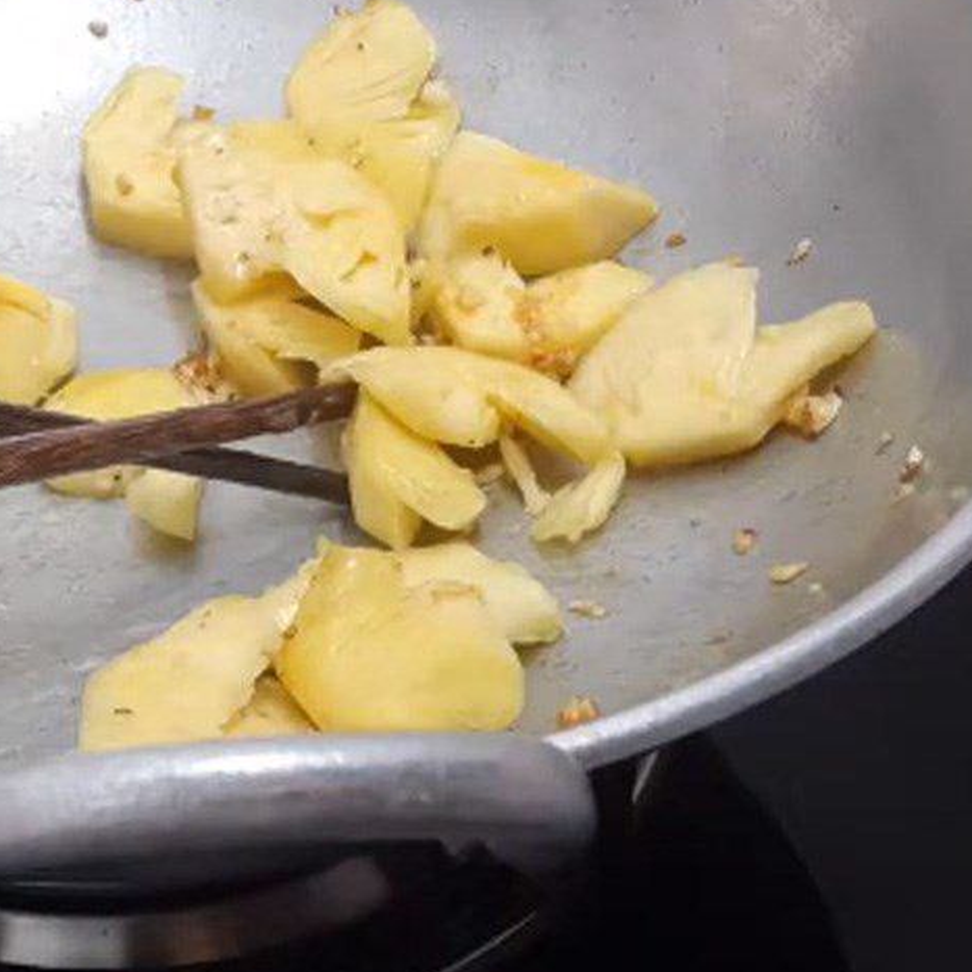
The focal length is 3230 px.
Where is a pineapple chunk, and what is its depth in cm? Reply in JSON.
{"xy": [708, 367], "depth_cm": 60.9}
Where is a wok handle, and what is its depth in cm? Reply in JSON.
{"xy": [207, 814], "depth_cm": 44.8}
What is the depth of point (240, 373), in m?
0.644
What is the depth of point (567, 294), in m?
0.639
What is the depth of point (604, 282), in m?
0.641
